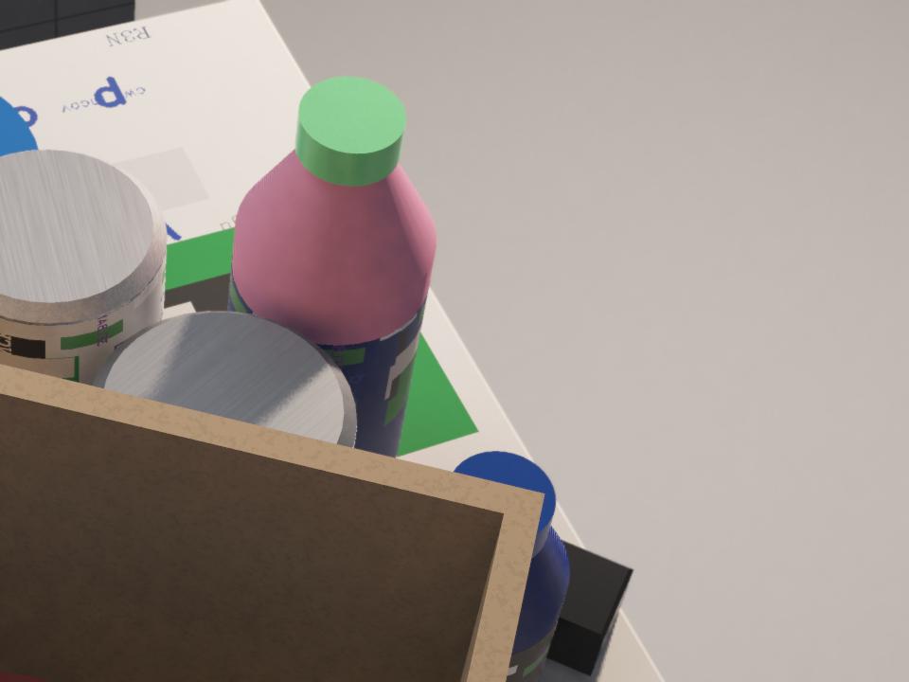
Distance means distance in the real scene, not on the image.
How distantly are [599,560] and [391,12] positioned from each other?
1.290 metres

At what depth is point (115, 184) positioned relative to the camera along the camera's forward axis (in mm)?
636

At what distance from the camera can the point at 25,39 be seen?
1.053 meters

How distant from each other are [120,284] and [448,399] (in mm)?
175

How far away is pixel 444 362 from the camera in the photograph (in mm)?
769

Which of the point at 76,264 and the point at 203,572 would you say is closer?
the point at 203,572

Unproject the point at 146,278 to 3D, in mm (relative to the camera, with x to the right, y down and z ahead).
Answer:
(-86, -17, 619)

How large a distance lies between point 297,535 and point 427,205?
1.257 meters

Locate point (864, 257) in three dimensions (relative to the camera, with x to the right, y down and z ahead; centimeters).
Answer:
(33.7, -6.9, 182.0)

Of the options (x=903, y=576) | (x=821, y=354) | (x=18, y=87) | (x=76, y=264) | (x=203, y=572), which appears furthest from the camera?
(x=821, y=354)

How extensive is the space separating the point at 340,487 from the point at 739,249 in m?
1.311

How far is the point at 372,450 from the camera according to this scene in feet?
2.279

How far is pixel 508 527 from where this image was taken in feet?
1.704

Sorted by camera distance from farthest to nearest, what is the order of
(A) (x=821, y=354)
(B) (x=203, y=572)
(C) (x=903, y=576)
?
(A) (x=821, y=354) → (C) (x=903, y=576) → (B) (x=203, y=572)

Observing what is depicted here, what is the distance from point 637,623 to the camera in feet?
5.125

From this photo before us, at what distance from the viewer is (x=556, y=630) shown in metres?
0.684

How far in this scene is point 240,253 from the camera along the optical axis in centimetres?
64.0

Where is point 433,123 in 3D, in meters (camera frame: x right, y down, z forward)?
(-0.018, -0.182, 1.852)

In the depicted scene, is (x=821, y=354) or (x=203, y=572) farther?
(x=821, y=354)

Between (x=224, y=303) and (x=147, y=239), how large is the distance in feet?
0.489

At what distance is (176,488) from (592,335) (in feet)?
3.939

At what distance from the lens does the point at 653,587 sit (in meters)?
1.583

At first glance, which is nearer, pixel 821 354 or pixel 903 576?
pixel 903 576
